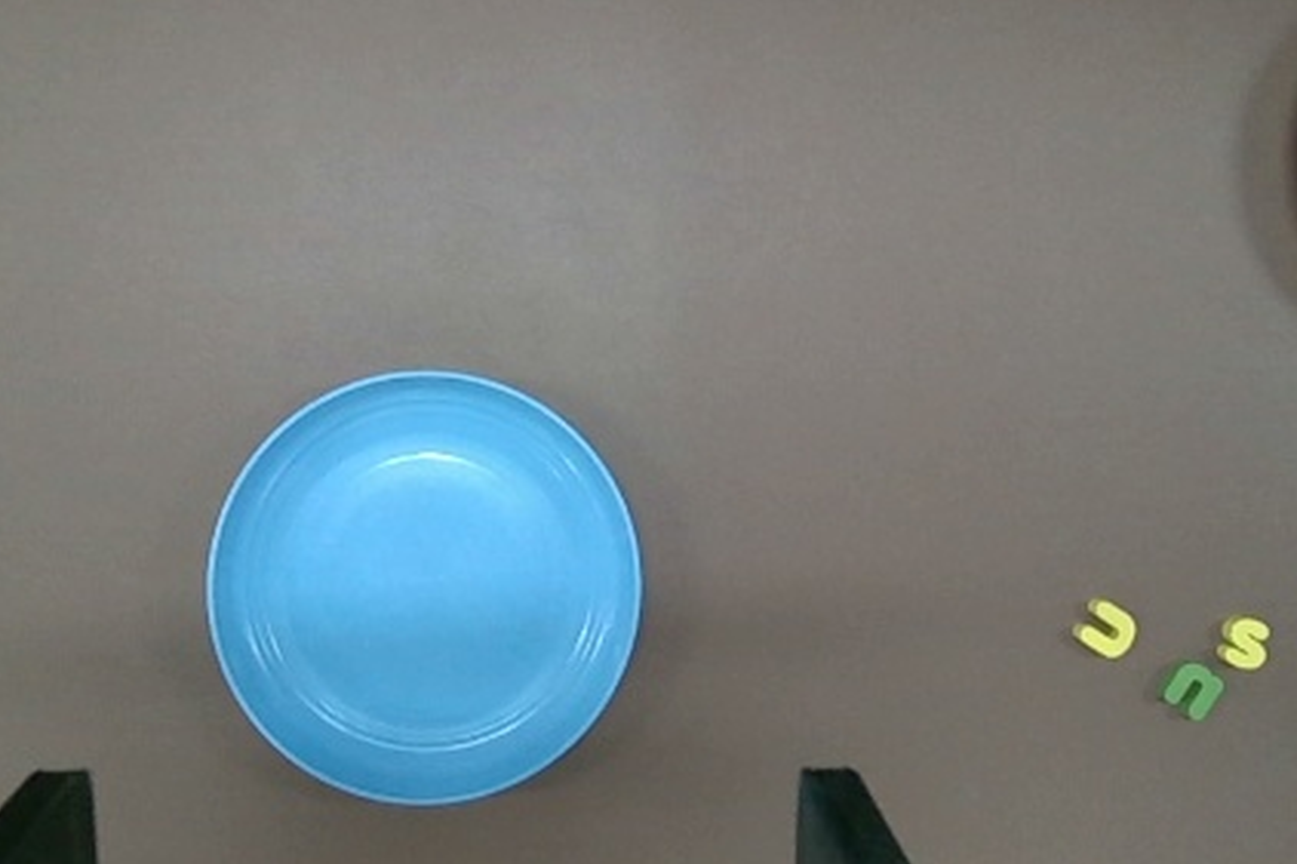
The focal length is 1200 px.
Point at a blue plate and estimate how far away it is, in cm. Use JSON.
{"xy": [425, 561], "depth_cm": 55.9}
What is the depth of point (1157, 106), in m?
0.588
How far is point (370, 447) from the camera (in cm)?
55.8
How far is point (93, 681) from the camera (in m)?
0.559
